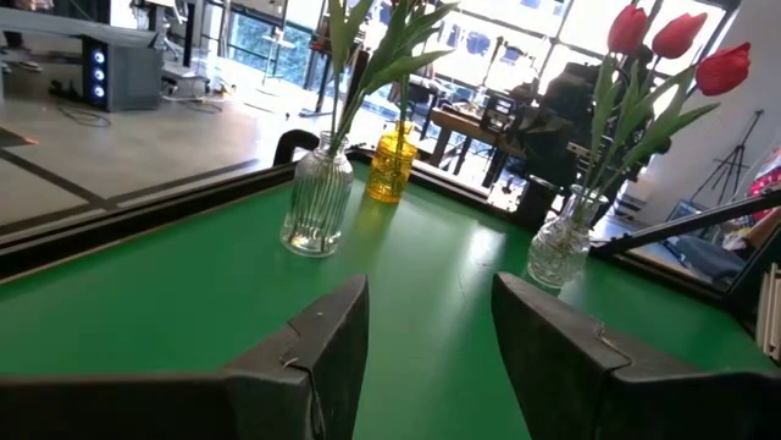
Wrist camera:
Give the horizontal offset in the image from the fingertips to the red tulip at (x=723, y=69). (Unit: centimeters) Answer: 30cm right, approximately.
Would you say the end effector should go up or down, in its camera view, to point directly at the red tulip at (x=723, y=69)? Answer: The gripper should go up.
To aim at the leaf at (x=405, y=65), where should the TCP go, across and up or down, in centimeters? Answer: Jog 0cm left and 7cm up.
65cm forward along the gripper axis — would that still leave it short of the red tulip at (x=723, y=69)? Answer: No.
